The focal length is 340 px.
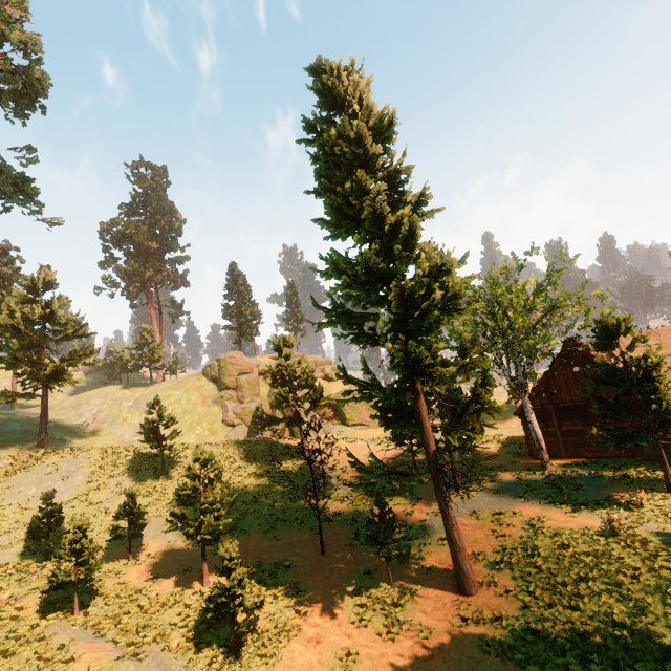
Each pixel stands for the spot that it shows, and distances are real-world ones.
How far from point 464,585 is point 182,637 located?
10.9m

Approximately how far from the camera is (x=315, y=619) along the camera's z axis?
519 inches

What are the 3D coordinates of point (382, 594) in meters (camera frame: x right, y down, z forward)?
(1.95, 10.84, 14.02)

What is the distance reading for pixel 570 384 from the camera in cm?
2362

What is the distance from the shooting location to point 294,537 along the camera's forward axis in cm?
1972

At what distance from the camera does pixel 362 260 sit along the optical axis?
12.2 metres

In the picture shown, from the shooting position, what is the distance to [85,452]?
29.8 metres

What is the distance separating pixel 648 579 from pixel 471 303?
16.4 m

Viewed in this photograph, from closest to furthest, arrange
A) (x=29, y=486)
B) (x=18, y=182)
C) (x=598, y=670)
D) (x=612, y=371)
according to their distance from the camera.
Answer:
1. (x=598, y=670)
2. (x=612, y=371)
3. (x=29, y=486)
4. (x=18, y=182)

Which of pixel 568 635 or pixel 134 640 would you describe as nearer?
pixel 568 635

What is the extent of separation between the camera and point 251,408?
130 ft

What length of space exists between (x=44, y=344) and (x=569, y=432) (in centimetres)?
4474

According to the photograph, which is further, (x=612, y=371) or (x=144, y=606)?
(x=612, y=371)

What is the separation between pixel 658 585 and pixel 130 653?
684 inches

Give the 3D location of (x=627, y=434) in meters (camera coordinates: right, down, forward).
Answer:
(13.78, 4.68, 15.84)

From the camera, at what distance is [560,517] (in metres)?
15.9

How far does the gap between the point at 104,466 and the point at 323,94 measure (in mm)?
31158

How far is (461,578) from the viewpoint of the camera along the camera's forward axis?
13.2 metres

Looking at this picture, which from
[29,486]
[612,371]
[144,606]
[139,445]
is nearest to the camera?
[144,606]

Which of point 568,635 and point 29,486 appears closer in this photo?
point 568,635

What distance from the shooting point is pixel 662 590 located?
10.7m

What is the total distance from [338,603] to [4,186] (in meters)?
40.0

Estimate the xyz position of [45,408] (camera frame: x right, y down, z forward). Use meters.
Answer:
(-26.52, 6.66, 30.69)
